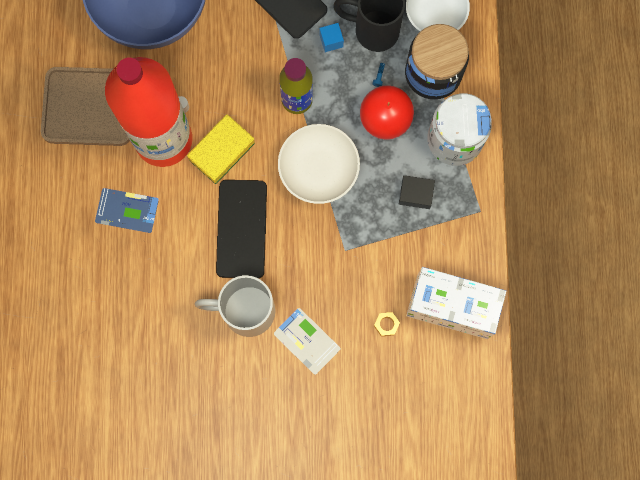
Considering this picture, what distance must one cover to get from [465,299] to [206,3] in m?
0.605

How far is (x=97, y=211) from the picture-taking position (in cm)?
165.3

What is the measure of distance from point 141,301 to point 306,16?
0.497 m

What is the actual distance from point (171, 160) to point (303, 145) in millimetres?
196

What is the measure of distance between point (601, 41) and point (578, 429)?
0.905 m

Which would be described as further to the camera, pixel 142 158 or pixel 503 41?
pixel 503 41

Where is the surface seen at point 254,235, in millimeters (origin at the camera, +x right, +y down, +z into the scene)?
(-96, -7, 1640)

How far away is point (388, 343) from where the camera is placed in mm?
1619

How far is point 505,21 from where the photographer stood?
2.638 metres

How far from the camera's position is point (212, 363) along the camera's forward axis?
161.3cm

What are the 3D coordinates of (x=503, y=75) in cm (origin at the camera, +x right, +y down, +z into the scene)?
(42.9, -38.5, 261.3)

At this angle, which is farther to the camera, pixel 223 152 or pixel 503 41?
pixel 503 41

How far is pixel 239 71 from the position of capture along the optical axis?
5.559 ft

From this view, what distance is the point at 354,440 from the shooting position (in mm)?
1594

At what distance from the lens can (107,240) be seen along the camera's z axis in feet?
5.401

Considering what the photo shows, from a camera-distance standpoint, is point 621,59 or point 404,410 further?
point 621,59

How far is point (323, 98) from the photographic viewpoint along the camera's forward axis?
5.525 feet
